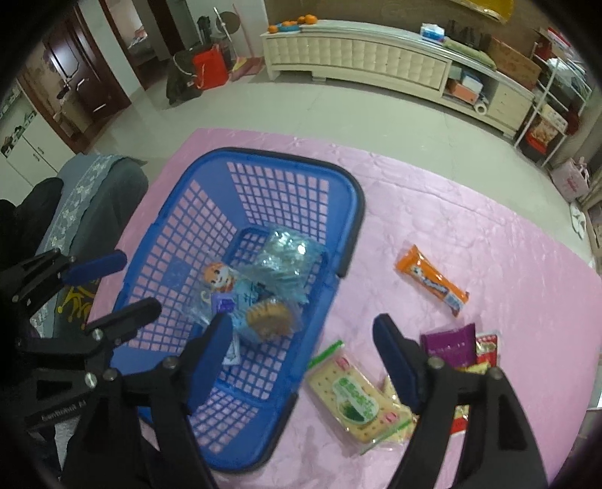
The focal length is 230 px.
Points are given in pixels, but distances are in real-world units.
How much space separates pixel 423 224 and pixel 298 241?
0.181m

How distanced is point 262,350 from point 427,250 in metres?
0.245

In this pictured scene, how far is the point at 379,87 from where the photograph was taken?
3.644 feet

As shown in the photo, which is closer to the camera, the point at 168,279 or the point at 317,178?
the point at 317,178

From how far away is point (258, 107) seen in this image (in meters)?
1.124

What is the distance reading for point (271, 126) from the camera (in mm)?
1042

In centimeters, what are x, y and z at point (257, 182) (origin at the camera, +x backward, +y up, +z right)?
(-23.2, 7.6, -4.7)

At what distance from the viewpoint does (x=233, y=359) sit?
8.75 inches

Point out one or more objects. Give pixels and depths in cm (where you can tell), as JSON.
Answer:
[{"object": "blue foil pack", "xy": [286, 252], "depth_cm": 24.5}, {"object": "round cookie pack", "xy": [269, 320], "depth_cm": 21.4}, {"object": "cracker pack", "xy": [354, 403], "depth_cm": 20.2}, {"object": "grey cover", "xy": [90, 199]}, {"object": "pink tablecloth", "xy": [470, 233], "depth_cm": 27.8}, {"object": "purple pack", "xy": [452, 344], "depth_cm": 21.9}]

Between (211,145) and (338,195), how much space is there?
1.110 ft

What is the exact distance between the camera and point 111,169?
46.9cm

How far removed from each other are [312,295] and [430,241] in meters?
0.178

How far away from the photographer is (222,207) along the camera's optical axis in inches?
10.43

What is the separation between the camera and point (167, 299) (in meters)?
0.223

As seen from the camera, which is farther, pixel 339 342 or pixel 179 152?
pixel 179 152

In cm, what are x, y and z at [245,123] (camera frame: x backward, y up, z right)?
(-107.8, 70.8, -30.9)

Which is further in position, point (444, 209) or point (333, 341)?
point (444, 209)

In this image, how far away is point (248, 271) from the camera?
24.4cm
